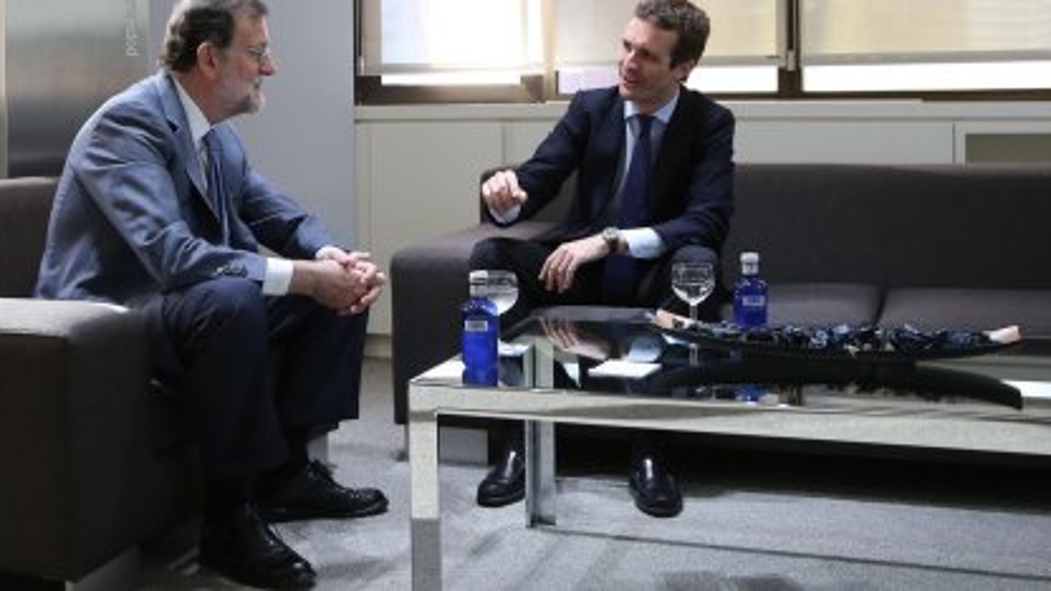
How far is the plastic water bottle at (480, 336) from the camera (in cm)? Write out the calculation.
Edge pixels: (480, 272), (480, 386)
Real size ≈ 19.3 cm
Size in the image = 386 - 272 = 114 px
Focal length ≈ 1500 px
Distance = focal length × real size / size in the image = 1500 × 19.3 / 114 = 253.9 cm
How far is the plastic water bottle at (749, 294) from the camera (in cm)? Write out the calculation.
Edge pixels: (750, 251), (749, 328)
Real size ≈ 15.0 cm
Size in the image = √((750 - 749)² + (328 - 251)²) = 77 px
Distance = focal length × real size / size in the image = 1500 × 15.0 / 77 = 292.2 cm
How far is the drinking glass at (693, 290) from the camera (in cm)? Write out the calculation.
Edge pixels: (693, 259), (693, 321)
Real size ≈ 11.5 cm
Size in the image = 321 - 259 = 62 px
Distance = focal length × real size / size in the image = 1500 × 11.5 / 62 = 278.2 cm
